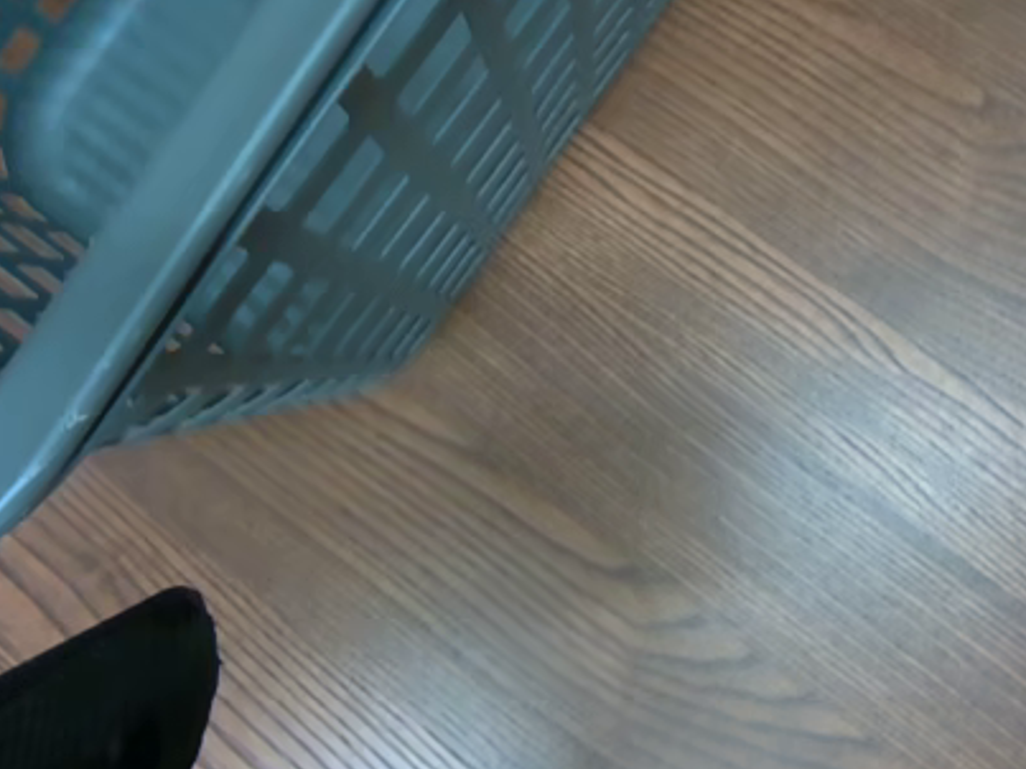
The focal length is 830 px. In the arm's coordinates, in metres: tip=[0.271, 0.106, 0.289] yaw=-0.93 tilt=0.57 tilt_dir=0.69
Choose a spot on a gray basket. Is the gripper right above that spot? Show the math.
Gray basket: at (207, 103)
Spot straight below the gripper: (653, 492)
Gap right in the image: about -0.074 m
Gap up in the image: about 0.079 m
Image right, in the arm's axes = (cos(yaw), sin(yaw)) = (cos(-0.93), sin(-0.93)) = (0.598, -0.802)
Image up, in the arm's axes = (-sin(yaw), cos(yaw)) = (0.802, 0.598)
Move = gap right * image right + gap up * image up = -0.074 * (0.598, -0.802) + 0.079 * (0.802, 0.598) = (0.019, 0.107) m
New position = tip + move = (0.271, 0.106) + (0.019, 0.107) = (0.290, 0.213) m
Length of the move = sqrt(0.019^2 + 0.107^2) = 0.109 m
Lined up (within 0.02 m)? 0.109 >= 0.02, so no
